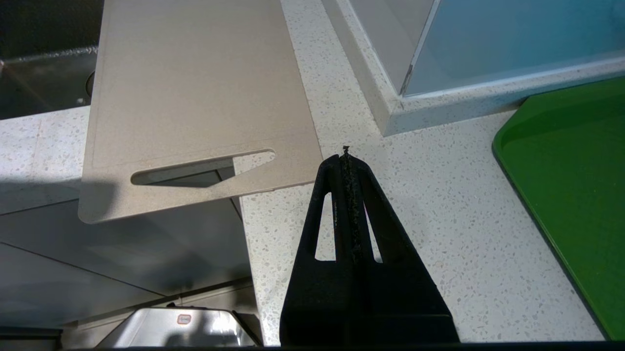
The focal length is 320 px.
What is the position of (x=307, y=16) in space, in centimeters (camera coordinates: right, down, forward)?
(-1.0, -23.8, 46.8)

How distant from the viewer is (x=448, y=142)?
1.216 feet

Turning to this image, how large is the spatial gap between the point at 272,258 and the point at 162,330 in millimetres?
737

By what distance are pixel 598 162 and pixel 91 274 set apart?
0.853m

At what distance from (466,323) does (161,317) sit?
33.22 inches

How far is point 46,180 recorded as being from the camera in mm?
340

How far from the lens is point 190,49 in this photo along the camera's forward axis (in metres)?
0.428

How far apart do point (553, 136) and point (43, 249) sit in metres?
0.734

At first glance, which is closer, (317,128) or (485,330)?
(485,330)

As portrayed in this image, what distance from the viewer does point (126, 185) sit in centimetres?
33.6

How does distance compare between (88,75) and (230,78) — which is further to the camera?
(88,75)

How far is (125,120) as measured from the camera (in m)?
0.374

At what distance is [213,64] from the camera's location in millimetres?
417

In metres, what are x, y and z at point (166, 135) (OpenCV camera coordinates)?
(-0.171, -0.047, 0.365)

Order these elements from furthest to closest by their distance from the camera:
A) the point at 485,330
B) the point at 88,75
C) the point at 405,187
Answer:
1. the point at 88,75
2. the point at 405,187
3. the point at 485,330

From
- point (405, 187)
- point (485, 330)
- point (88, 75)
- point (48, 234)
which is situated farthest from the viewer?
point (88, 75)

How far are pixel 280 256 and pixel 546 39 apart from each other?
13.54 inches

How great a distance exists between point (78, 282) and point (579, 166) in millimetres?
883

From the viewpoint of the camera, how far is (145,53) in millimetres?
424

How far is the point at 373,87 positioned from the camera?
36.1 cm

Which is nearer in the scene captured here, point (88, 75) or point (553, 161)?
point (553, 161)

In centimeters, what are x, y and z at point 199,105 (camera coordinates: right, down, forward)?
(-14.0, -8.7, 38.6)

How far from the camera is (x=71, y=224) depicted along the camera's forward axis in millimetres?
433
